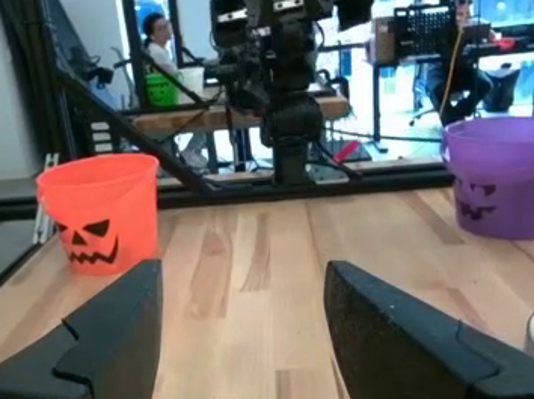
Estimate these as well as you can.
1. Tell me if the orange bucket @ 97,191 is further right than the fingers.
No.
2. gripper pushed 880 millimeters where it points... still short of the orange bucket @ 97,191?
No.
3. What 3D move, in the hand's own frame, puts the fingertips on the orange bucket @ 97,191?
Left 133 millimeters / down 118 millimeters / forward 410 millimeters.
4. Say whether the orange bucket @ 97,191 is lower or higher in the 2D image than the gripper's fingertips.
Higher.
